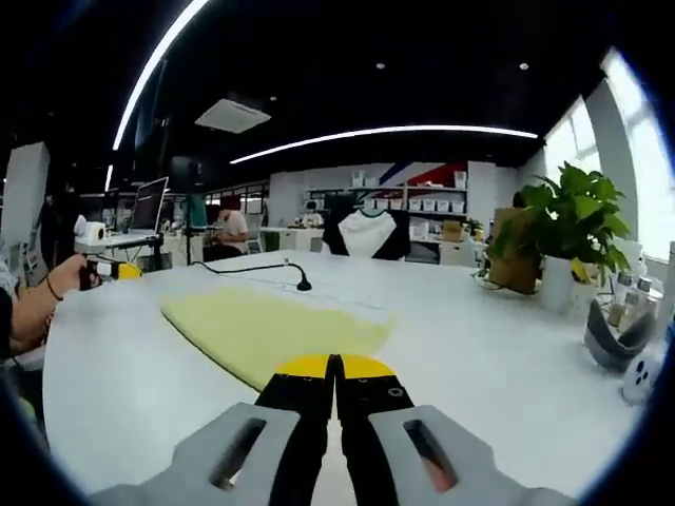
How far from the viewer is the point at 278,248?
378.5 cm

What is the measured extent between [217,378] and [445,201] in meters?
5.077

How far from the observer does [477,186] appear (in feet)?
13.338

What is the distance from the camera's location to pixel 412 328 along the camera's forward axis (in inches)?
13.43

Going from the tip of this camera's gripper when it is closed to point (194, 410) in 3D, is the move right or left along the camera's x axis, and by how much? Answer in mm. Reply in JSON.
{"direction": "left", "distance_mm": 140}

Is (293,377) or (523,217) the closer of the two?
(293,377)

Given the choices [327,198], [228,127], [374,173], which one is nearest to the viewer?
[228,127]

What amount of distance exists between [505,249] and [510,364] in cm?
38.2

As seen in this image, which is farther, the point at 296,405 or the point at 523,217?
the point at 523,217

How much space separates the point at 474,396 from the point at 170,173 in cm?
249.0

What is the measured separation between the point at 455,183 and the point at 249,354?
5226 millimetres

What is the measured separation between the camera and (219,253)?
2.367 m

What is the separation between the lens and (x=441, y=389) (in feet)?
0.610

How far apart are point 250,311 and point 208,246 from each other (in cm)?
237.2

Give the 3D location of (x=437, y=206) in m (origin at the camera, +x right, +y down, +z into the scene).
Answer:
(2.265, -1.022, 4.473)

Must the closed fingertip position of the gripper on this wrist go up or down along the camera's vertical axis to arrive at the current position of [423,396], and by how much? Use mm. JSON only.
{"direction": "down", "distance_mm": 92}

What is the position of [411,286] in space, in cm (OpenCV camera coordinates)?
(21.7, 9.5, 59.4)

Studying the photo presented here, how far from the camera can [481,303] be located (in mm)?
433

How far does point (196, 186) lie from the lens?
1785 millimetres

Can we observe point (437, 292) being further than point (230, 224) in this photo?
No

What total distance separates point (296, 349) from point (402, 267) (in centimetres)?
67.4

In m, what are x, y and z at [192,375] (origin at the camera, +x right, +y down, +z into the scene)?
(-0.159, 0.139, 0.184)

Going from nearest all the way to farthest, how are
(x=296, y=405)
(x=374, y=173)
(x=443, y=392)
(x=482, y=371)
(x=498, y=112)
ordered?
(x=296, y=405) → (x=443, y=392) → (x=482, y=371) → (x=498, y=112) → (x=374, y=173)

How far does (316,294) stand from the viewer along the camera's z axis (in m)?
0.509

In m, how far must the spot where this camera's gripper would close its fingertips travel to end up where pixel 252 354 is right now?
0.177

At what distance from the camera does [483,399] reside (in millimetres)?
154

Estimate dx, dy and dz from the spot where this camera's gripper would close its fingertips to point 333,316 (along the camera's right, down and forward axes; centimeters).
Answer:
(-1.2, 6.0, 25.8)
